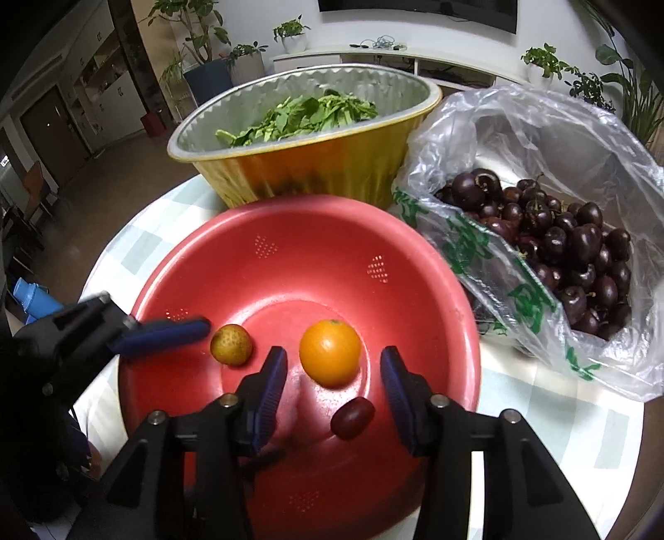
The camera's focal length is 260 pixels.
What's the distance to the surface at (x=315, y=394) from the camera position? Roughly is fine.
6 inches

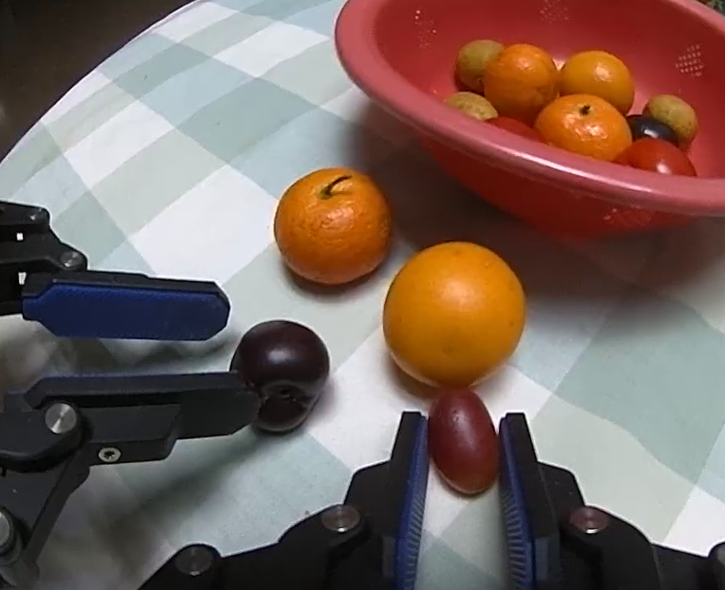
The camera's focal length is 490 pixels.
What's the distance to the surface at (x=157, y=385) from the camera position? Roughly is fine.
4 inches

